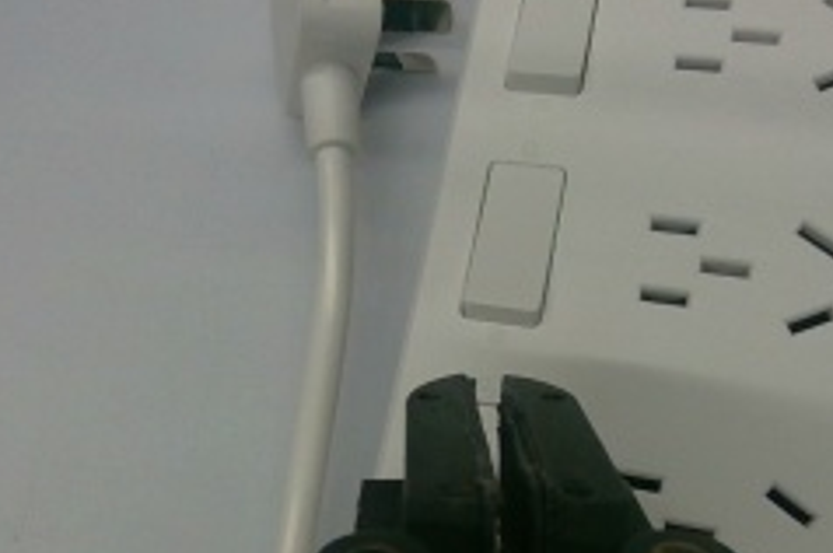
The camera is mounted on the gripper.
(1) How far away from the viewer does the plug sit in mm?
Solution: around 143 mm
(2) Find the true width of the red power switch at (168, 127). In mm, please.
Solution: I'd need a view that shows the red power switch, and this one doesn't.
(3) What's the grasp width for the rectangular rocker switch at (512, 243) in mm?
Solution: around 14 mm
